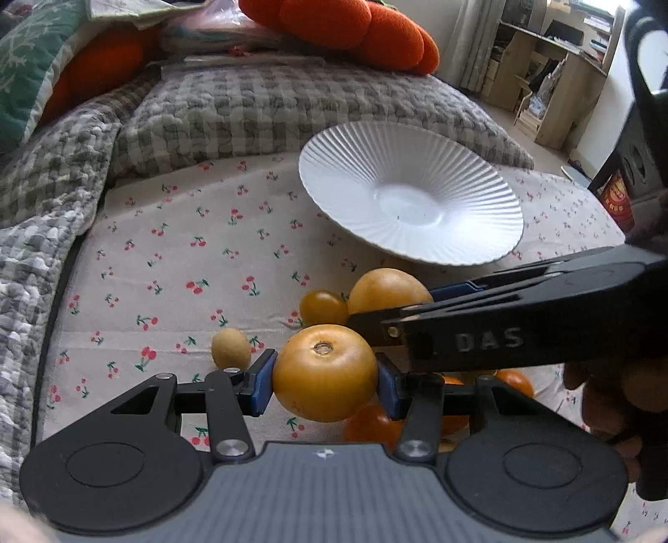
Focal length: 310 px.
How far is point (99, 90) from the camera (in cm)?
31.2
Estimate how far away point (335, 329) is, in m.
0.135
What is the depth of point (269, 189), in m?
0.283
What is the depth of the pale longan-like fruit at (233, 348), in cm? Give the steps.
Actual size: about 2.4 cm
Edges: (210, 348), (251, 349)
Size in pixels = sqrt((251 - 210)^2 + (349 - 348)^2) = 41 px
Distance = focal length * actual size / size in pixels = 310 * 2.4 / 41 = 18.1 cm
